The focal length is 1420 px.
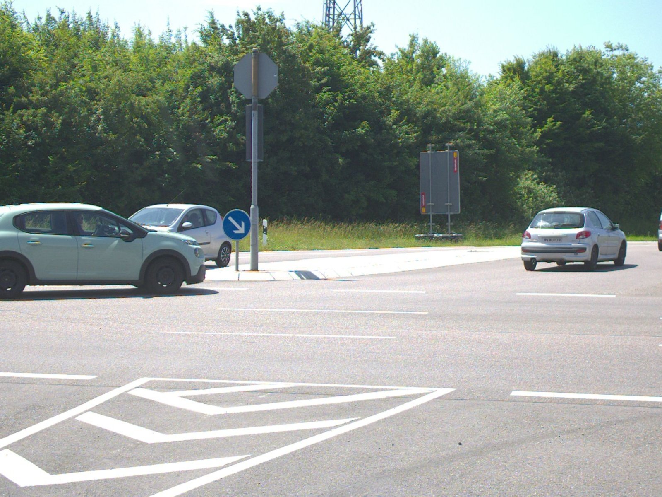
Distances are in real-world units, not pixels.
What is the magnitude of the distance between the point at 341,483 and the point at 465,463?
46.8 inches

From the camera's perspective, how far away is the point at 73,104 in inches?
2292

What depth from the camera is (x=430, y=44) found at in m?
76.4

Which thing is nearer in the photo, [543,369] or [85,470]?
[85,470]

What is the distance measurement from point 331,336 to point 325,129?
46329 mm

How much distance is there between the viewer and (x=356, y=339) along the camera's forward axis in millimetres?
16504

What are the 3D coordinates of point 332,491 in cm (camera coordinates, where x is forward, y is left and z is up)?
(782, -1, -133)

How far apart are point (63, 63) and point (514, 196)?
28.7 meters

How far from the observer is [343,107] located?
64511mm

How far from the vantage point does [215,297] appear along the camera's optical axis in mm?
22457

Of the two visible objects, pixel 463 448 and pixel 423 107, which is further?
pixel 423 107

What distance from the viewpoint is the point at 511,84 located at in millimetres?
74228

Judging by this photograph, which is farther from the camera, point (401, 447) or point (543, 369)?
point (543, 369)

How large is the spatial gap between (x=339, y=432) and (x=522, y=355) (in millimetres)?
5286

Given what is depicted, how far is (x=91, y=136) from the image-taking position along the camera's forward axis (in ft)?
191

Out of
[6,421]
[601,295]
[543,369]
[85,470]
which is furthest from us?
[601,295]

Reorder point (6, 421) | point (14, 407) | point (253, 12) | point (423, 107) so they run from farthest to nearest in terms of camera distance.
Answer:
point (423, 107) > point (253, 12) > point (14, 407) > point (6, 421)

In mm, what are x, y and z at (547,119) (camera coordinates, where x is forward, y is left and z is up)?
(75434, -11528, 6802)

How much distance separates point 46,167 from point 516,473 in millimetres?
49609

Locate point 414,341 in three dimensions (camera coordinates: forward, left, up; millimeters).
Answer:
(16310, -966, -1063)

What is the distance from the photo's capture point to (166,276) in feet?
75.7

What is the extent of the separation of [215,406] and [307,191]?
51534 mm

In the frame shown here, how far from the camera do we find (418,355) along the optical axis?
49.4ft
